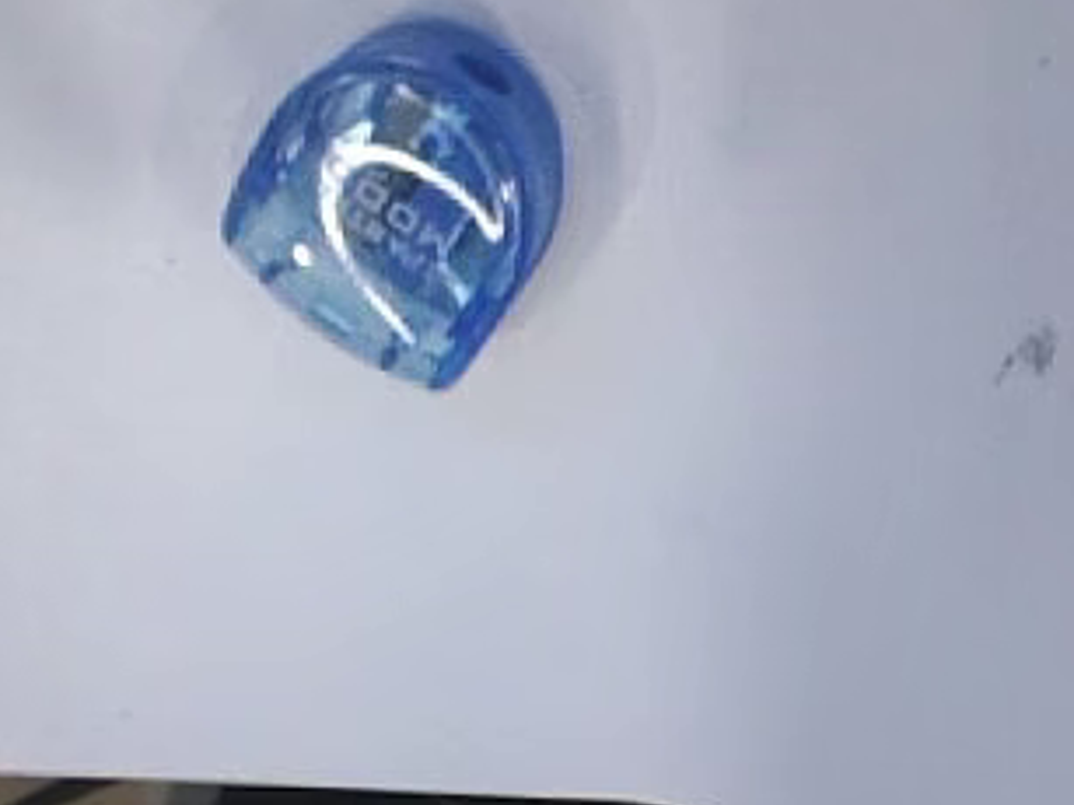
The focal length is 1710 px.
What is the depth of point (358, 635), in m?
0.262
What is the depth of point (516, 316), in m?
0.229
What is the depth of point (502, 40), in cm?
21.1
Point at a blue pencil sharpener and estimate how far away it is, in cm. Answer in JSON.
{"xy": [397, 197], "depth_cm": 20.4}
